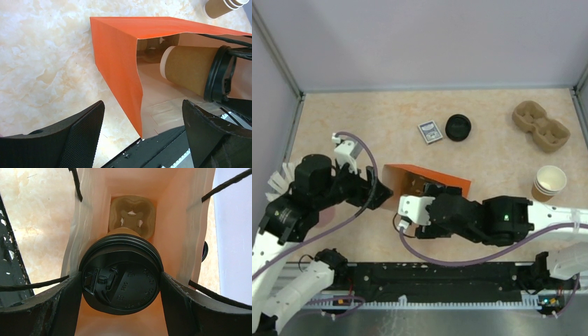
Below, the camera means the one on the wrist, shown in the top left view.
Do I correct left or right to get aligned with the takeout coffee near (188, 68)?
Right.

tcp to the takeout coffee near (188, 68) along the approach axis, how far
Approximately 3.3 inches.

